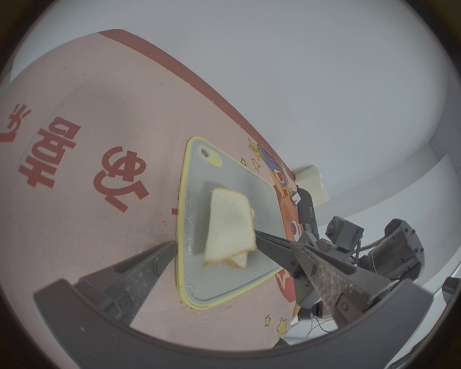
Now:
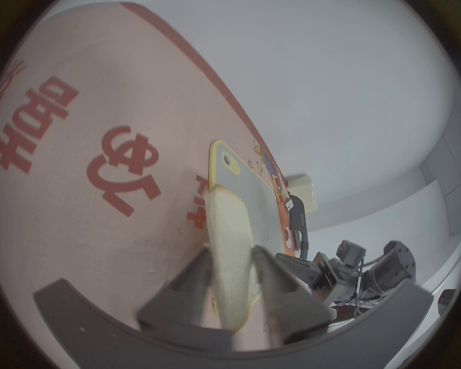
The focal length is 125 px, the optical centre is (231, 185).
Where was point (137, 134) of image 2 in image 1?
[128, 151]
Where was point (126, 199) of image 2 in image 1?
[122, 200]
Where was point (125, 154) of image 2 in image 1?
[120, 168]
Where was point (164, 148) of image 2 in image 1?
[150, 159]
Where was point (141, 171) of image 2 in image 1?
[132, 179]
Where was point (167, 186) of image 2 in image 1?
[154, 188]
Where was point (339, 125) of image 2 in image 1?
[337, 111]
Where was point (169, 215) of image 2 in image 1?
[156, 210]
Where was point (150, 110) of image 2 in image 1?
[137, 130]
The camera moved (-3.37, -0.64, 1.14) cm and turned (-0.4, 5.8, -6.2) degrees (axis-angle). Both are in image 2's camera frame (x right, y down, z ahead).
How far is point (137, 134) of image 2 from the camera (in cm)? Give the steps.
In image 1: (128, 151)
Lens distortion: too large to triangulate
Depth ≈ 7.0 cm
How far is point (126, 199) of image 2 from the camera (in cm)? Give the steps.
In image 1: (122, 200)
Lens distortion: too large to triangulate
Depth ≈ 5.6 cm
